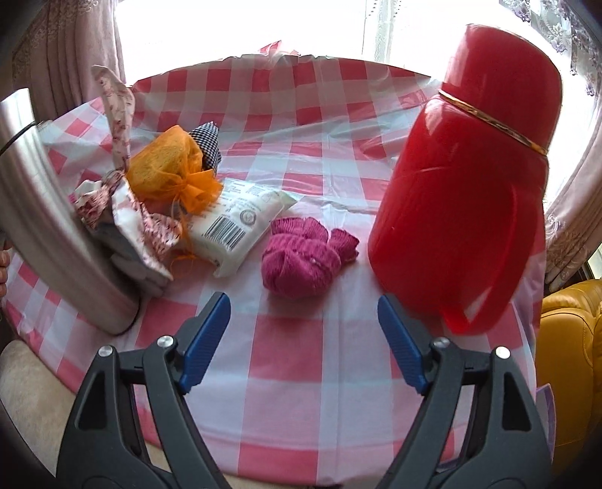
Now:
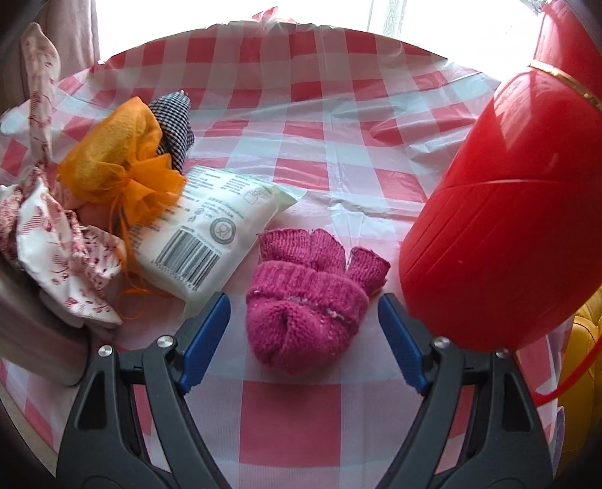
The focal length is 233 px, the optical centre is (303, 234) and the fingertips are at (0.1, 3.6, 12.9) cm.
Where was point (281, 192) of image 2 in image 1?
[286, 195]
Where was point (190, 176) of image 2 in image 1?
[223, 184]
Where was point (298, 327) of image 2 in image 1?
[290, 261]
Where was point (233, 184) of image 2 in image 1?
[254, 190]
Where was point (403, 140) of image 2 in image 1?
[387, 153]
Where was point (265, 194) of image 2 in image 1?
[275, 196]
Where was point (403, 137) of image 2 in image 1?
[386, 151]
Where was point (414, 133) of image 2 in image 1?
[396, 147]
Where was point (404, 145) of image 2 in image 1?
[387, 158]
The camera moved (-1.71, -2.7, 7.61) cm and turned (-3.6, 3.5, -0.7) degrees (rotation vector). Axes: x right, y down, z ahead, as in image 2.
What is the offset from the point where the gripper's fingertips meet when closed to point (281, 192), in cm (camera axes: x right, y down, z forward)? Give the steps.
In image 1: (286, 195)
Lens distortion: small
Corrected for the turn = (286, 195) rotated by (3.6, -3.5, 0.7) degrees = (272, 179)
Shift in y = 179 - 192 = -13 px
Pixels from centre = 179 - 234 = -55 px
Depth = (focal length * move down - pixels from centre * move ahead) / shift = (233 * (-2.7) - (-55) * 7.61) / (-13) = (-629.1 - (-418.55)) / (-13) = -210.55 / (-13) = 16.2 cm
Right of the camera = (x - centre x) * depth / focal length = (281 - 303) * 16.2 / 233 = -1.5 cm
Down from the camera = (y - centre y) * depth / focal length = (192 - 234) * 16.2 / 233 = -2.9 cm
From the fingertips = (right, down, depth) - fingertips = (-1.5, -2.9, 16.2) - (0.1, 3.6, 12.9) = (-1.6, -6.5, 3.3) cm
Between the fingers? no
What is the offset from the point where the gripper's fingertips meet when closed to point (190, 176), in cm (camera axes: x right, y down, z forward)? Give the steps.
In image 1: (223, 184)
Lens distortion: too large to triangulate
Estimated depth ~ 15.4 cm
Right of the camera ~ -8.4 cm
Down from the camera ~ -4.3 cm
From the fingertips = (right, down, depth) - fingertips = (-8.4, -4.3, 15.4) - (0.1, 3.6, 12.9) = (-8.5, -7.9, 2.5) cm
Between the fingers? no
